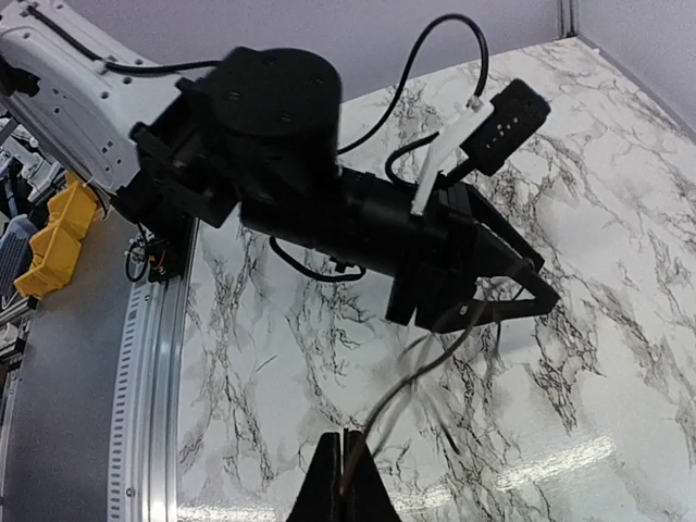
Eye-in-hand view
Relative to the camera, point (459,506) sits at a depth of twenty-four centimetres.
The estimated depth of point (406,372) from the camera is thirty-two centimetres.
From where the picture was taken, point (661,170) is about thirty-one centimetres away.
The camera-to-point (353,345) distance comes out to thirty-five centimetres.
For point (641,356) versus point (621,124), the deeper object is point (621,124).
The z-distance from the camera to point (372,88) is sixty-four centimetres.
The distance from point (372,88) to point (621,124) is forty-three centimetres.
